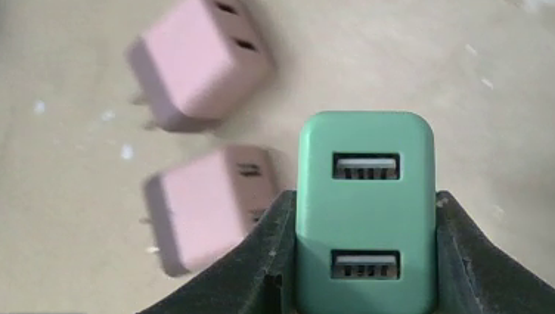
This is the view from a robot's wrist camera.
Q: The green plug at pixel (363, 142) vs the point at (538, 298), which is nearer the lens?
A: It's the point at (538, 298).
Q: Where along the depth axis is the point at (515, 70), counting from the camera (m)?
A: 0.194 metres, roughly.
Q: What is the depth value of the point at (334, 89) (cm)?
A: Looks like 23.7 centimetres.
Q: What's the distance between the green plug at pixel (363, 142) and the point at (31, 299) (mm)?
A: They're about 289 millimetres apart.
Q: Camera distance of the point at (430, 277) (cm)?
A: I'd estimate 11.2 centimetres.
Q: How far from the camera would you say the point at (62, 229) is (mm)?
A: Estimated at 341 millimetres.
